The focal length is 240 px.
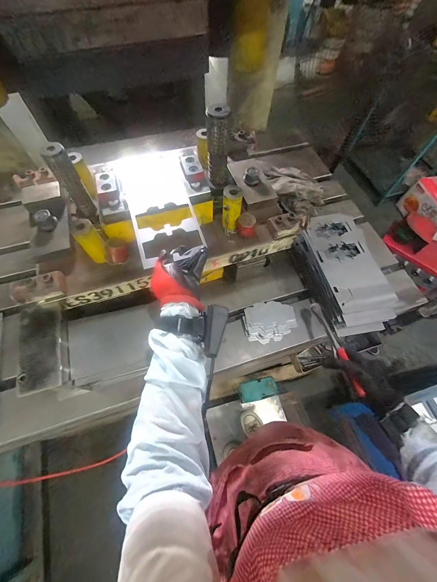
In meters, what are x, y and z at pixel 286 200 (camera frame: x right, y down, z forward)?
(0.212, -0.281, 0.759)

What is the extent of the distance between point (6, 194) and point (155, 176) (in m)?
0.572

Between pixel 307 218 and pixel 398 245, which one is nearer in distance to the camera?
pixel 307 218

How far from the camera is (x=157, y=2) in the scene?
0.255m

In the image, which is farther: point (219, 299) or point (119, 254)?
point (219, 299)

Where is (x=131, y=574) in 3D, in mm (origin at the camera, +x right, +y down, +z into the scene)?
(-65, 214, 184)

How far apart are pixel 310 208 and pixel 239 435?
1082mm

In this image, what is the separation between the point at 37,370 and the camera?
1.388 feet

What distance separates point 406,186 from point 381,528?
282.3cm

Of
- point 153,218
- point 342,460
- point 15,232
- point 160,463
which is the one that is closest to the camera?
point 160,463

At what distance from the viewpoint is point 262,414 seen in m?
1.292

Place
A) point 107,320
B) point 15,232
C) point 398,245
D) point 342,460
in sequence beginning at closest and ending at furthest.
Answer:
point 342,460
point 107,320
point 15,232
point 398,245

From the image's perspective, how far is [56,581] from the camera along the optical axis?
1.060 metres

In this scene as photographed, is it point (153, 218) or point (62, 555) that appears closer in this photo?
point (153, 218)

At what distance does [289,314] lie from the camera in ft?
1.944

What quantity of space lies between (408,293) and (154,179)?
0.706 m

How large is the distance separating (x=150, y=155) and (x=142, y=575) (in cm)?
65.3

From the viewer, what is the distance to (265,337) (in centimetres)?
58.6

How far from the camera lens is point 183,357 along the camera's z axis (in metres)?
0.318

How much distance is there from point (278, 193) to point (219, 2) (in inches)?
20.23

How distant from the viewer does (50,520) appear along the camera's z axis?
1.129m

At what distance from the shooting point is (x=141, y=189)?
51.4 centimetres

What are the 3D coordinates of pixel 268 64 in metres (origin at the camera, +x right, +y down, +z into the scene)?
(0.154, -0.703, 0.757)
